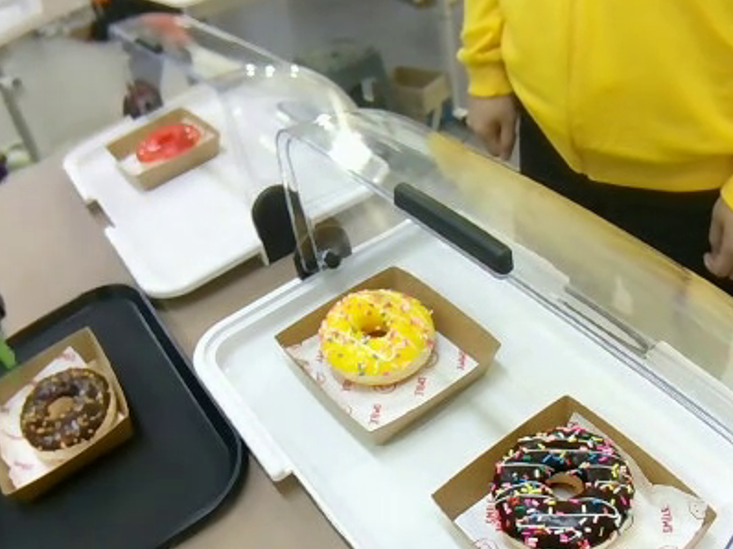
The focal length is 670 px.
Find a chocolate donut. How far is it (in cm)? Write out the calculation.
Pixel: (564, 489)
Edge pixels: (491, 479), (632, 496)
Size in the image = √((632 − 491)² + (496 − 479)²) = 142 px
Actual size ≈ 9.3 cm
Distance from the camera = focal length × actual size / size in the image = 670 × 9.3 / 142 = 43.9 cm
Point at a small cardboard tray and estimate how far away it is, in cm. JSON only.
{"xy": [81, 341], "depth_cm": 59.7}
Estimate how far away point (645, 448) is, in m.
0.457
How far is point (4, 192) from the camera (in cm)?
92.9
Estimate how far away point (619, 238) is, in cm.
38.1
